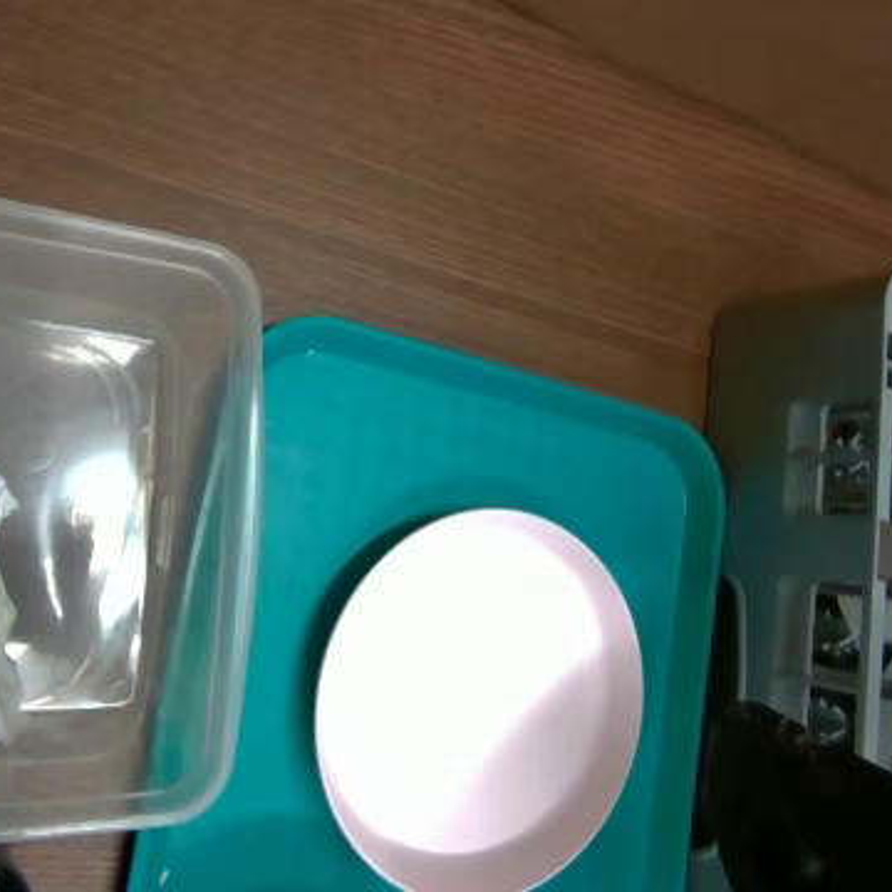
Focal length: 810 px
Prompt: How much further along its pointing direction must the tool tip go to reach the level of the teal tray at (415, 432)?
Response: about 297 mm

Prompt: Is the teal tray at (415, 432) leftwards compared to the claw? (Y/N)
Response: N

